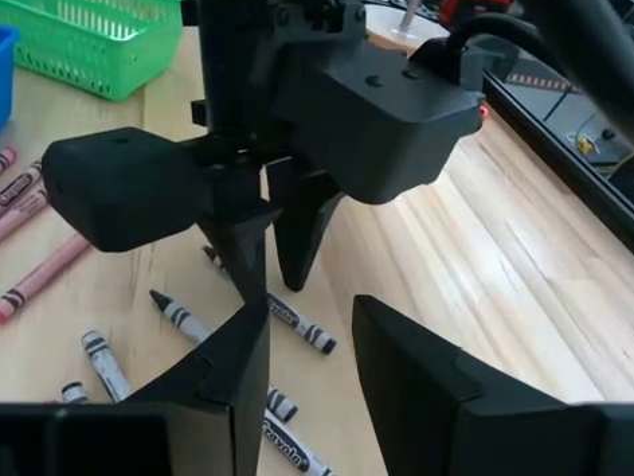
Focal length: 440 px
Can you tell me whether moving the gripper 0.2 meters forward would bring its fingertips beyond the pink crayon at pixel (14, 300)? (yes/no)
Yes
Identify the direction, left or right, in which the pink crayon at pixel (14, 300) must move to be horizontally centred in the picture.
Right
